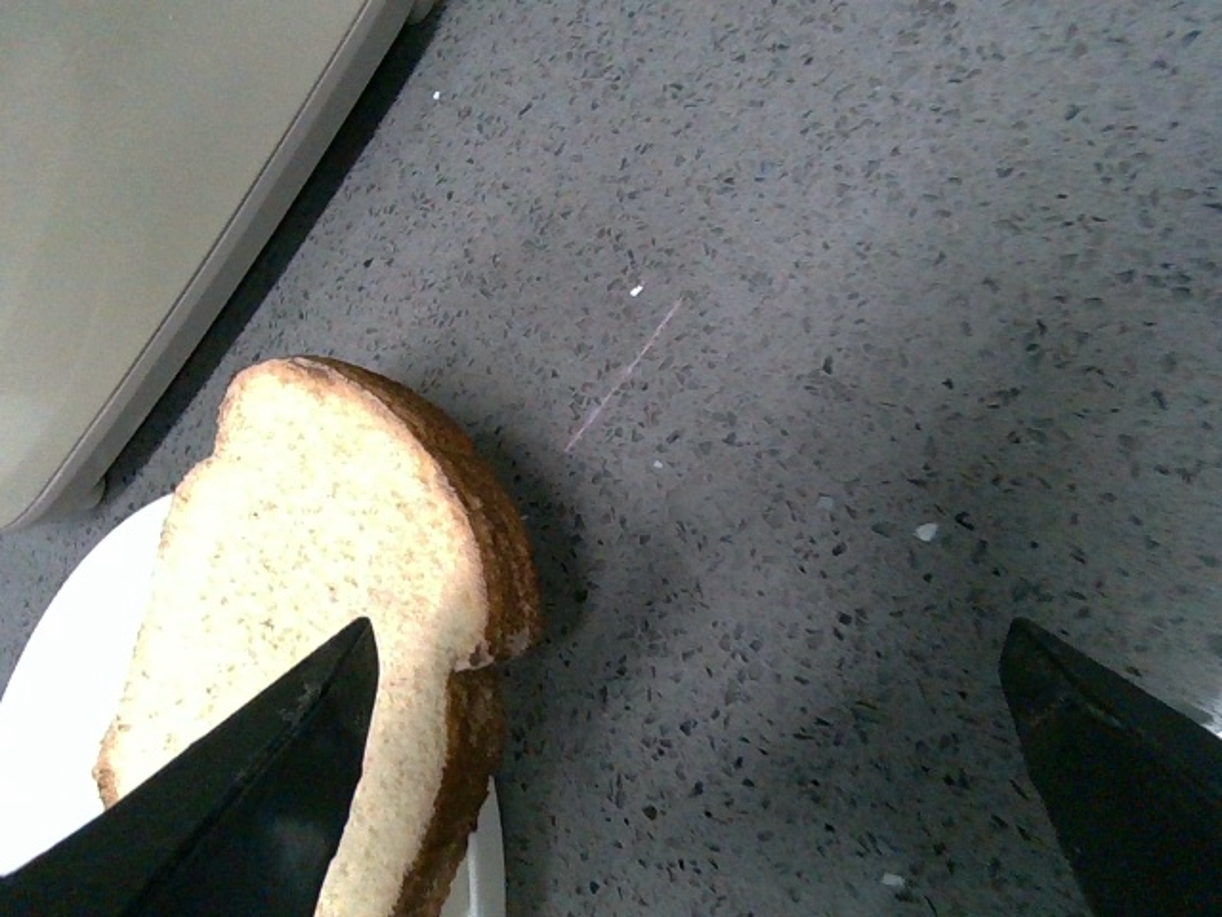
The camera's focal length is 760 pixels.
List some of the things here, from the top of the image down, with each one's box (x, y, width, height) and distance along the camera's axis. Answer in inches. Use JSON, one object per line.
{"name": "bread slice", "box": [95, 357, 445, 560], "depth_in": 5.8}
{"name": "white plate", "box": [0, 497, 504, 420], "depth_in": 8.9}

